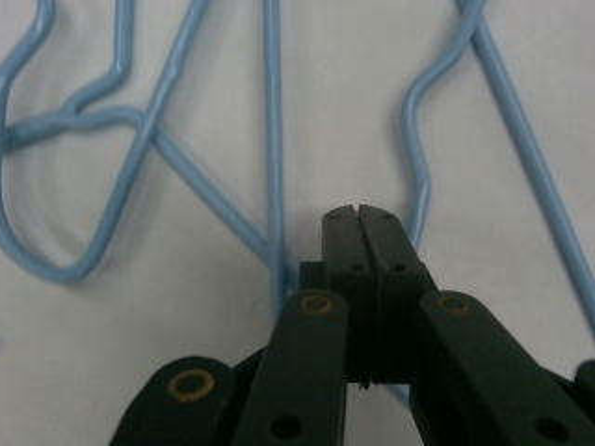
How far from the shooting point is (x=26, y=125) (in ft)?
0.384

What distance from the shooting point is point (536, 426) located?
0.148 ft

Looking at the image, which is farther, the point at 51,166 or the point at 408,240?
the point at 51,166

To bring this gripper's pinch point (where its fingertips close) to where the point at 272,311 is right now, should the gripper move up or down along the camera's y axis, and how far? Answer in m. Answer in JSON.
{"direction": "down", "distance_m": 0.018}

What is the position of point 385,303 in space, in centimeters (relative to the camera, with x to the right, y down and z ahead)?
(1.6, 1.5, 7.3)

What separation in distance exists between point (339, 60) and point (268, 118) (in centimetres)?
2.6

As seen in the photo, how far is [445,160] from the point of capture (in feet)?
0.365

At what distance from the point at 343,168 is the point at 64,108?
0.080 meters

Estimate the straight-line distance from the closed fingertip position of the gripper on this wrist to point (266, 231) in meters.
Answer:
0.024

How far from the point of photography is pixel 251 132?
0.377ft

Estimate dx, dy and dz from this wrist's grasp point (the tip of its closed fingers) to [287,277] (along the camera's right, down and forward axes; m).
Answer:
(-0.018, 0.009, 0.000)

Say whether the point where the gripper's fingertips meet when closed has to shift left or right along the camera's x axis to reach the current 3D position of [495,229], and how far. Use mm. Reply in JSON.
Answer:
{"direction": "right", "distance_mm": 40}

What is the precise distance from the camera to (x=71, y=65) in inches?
4.68

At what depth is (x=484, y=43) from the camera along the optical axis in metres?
0.111

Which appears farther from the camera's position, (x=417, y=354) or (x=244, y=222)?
(x=244, y=222)

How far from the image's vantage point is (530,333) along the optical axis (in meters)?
0.107

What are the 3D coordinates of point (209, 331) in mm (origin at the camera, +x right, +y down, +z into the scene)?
(-24, 30, 113)

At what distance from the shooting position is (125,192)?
0.115 metres

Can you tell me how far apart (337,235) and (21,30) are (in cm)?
11.2

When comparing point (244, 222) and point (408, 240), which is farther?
point (244, 222)

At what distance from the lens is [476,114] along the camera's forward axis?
11.1 centimetres

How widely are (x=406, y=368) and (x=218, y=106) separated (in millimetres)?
85

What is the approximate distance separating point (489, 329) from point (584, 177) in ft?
0.246

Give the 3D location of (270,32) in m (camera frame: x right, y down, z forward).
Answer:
(-0.008, -0.054, 0.115)
